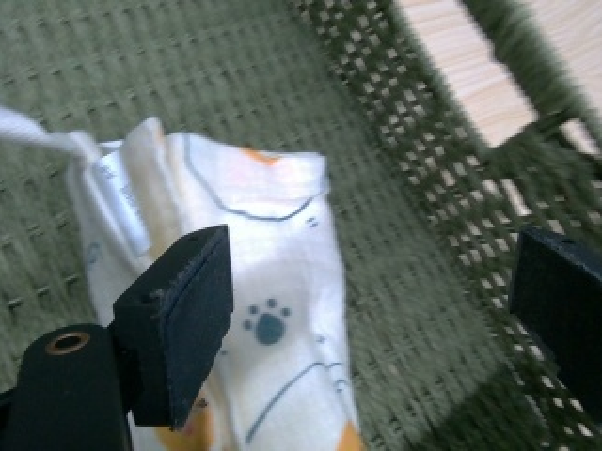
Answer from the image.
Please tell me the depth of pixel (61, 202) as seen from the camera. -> 19.1 cm.
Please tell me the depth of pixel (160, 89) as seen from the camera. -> 22.1 cm.
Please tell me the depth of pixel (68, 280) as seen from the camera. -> 18.2 cm.
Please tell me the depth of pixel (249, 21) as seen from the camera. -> 24.8 cm.
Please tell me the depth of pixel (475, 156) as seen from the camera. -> 18.1 cm.
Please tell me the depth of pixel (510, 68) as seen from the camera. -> 14.2 cm.
